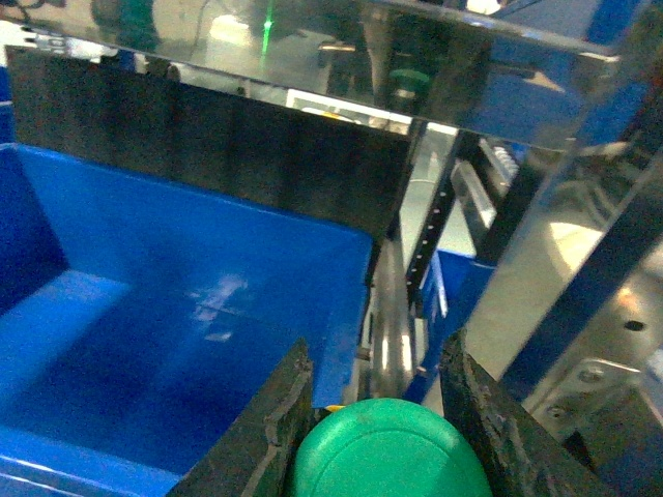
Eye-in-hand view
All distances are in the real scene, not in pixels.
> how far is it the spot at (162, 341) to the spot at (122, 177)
approximately 19.7 centimetres
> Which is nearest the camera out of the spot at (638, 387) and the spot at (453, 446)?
the spot at (453, 446)
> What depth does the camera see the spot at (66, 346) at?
approximately 46.5 centimetres
